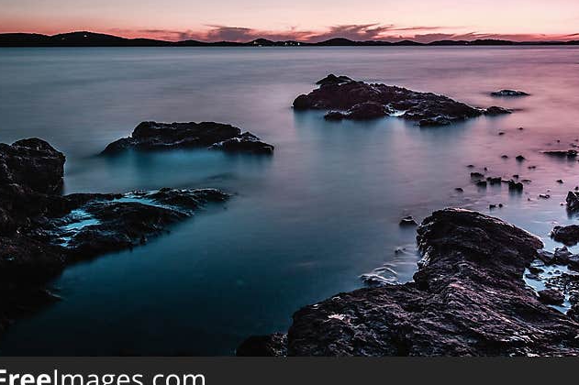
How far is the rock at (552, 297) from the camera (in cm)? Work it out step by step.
Opposite edges: (537, 295), (565, 297)
Real size: about 38.6 cm
Size in the image = sqrt((565 - 537)^2 + (297 - 295)^2) = 28 px
Focal length: about 490 px
Depth = focal length * real size / size in the image = 490 * 38.6 / 28 = 675.5 cm
